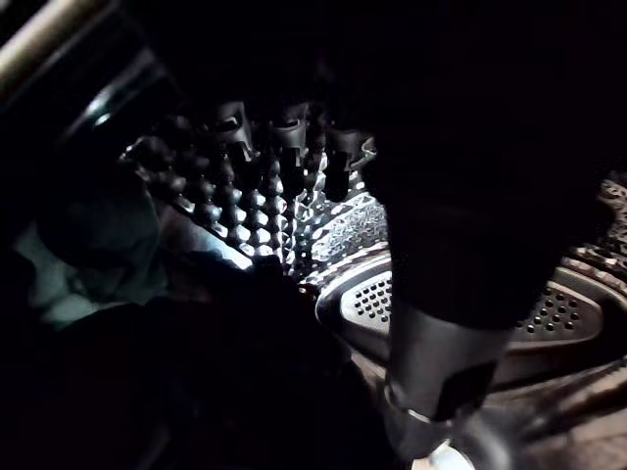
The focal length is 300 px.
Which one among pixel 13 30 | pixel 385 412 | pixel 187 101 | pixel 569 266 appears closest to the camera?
pixel 13 30

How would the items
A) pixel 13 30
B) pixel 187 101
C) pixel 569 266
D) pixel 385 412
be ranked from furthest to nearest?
pixel 569 266 > pixel 385 412 > pixel 187 101 > pixel 13 30

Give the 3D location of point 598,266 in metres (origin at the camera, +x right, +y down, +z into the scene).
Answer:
(0.306, 0.025, 0.327)

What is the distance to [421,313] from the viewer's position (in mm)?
65

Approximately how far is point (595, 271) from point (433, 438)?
0.383m

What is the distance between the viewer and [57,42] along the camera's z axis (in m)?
0.047

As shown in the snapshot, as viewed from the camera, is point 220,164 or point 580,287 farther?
point 580,287

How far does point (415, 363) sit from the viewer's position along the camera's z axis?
0.239ft

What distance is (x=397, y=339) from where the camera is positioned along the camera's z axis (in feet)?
0.243

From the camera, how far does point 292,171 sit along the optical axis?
108 millimetres

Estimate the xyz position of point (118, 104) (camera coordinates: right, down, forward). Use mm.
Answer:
(-42, -29, 62)

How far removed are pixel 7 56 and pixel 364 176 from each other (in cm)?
6.2

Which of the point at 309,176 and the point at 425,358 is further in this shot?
the point at 309,176

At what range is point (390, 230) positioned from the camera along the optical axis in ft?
0.197

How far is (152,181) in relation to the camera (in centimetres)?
8.7

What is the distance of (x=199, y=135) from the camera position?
3.21 inches

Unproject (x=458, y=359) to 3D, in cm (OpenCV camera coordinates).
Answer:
(3.2, 2.6, 6.8)

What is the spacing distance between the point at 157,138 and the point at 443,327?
0.082 meters

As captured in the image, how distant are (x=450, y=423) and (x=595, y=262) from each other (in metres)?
0.357

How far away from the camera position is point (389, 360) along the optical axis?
8.2 centimetres

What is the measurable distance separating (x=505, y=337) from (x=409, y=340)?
20 millimetres

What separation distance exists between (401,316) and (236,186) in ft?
0.237
